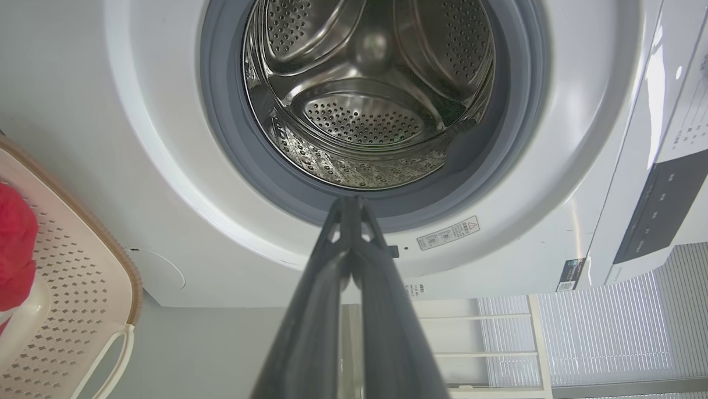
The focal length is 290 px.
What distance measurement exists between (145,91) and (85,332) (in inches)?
12.67

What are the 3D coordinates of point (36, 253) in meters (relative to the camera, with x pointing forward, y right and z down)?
(0.353, -0.409, 0.070)

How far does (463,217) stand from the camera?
1.205 ft

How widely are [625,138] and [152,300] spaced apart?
0.76 meters

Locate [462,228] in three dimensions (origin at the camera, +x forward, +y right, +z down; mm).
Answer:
(377, 142, 38)

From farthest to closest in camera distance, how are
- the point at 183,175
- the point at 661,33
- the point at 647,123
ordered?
the point at 183,175 > the point at 647,123 > the point at 661,33

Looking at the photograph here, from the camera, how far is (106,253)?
360mm

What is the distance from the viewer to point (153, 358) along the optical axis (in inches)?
21.49

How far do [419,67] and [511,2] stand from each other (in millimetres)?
404

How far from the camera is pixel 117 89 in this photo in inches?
11.30

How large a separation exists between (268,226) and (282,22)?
46.9 cm

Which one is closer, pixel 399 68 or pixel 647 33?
pixel 647 33

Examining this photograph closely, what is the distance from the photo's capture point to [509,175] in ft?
1.06

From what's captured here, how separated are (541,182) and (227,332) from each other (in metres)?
0.80

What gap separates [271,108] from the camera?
0.65 m

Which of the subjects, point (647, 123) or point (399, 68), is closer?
point (647, 123)

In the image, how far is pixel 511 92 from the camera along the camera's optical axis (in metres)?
0.27

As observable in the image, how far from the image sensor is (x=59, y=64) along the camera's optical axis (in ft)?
0.91

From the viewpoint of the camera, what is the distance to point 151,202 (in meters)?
0.38

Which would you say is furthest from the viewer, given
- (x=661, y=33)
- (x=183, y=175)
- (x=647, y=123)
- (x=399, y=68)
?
(x=399, y=68)

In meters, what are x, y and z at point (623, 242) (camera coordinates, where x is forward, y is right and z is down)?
(0.351, 0.340, 0.055)

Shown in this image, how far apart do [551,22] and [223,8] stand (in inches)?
11.45

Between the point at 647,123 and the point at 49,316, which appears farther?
the point at 49,316
